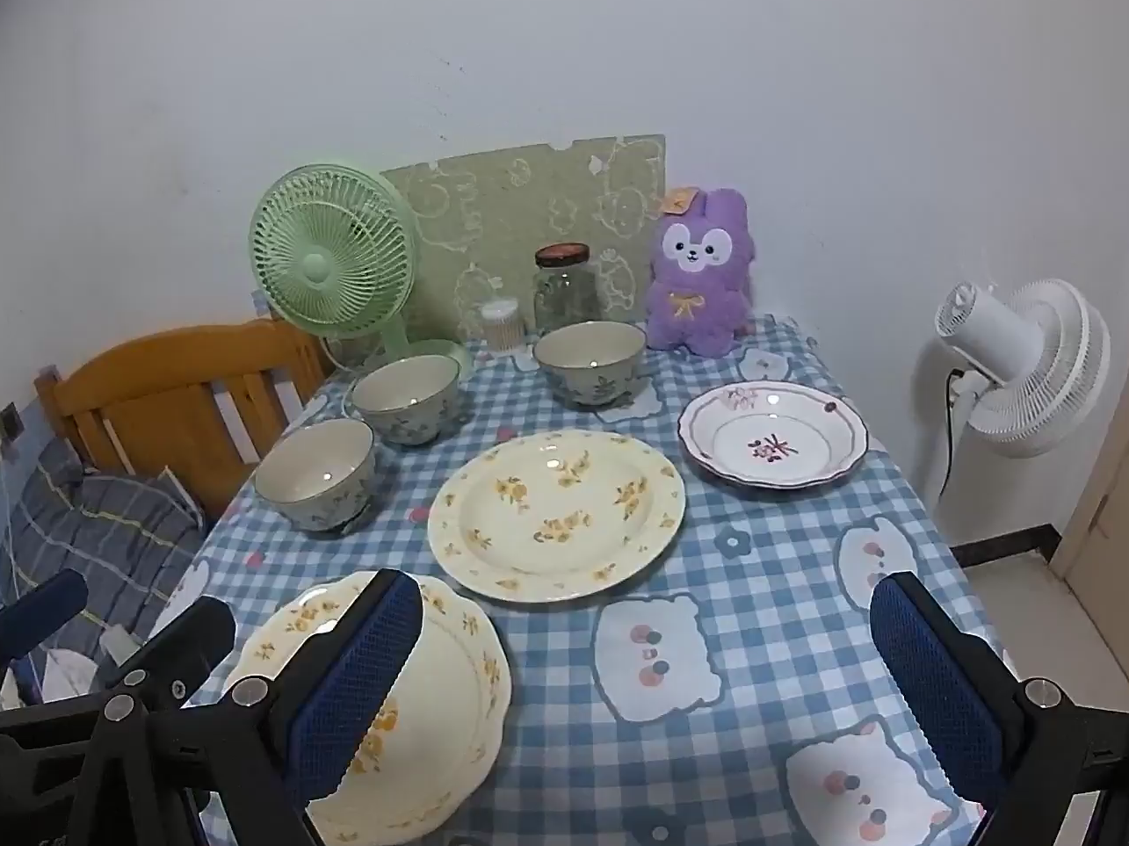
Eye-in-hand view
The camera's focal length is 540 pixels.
Prompt: Suppose the flowered plate at (769, 434) gets flicked horizontally so it leaves the picture as soon as possible. Does it go left or right?
Response: right

Prompt: If someone looks at a mirrored copy of this photo, which side, right or left, should they search for the flowered plate at (769, 434)?
Response: left

